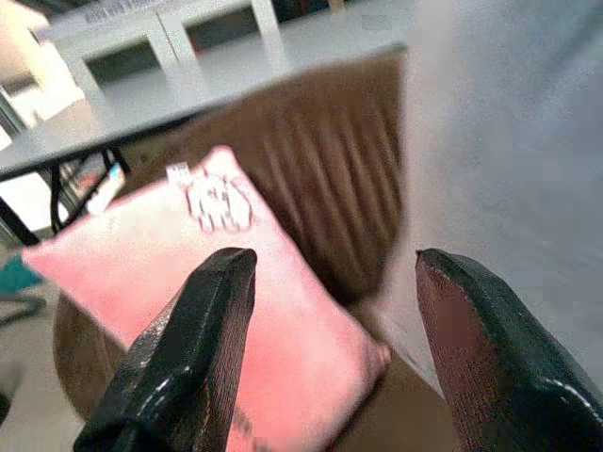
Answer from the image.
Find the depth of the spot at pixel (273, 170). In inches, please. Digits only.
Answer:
23.0
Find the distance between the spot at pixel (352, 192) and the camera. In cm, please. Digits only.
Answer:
58.6
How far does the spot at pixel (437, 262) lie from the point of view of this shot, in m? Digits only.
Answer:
0.093
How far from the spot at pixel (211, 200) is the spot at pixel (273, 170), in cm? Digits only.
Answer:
15.3
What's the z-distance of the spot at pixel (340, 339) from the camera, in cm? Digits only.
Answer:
47.3
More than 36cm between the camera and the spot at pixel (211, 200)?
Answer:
Yep.
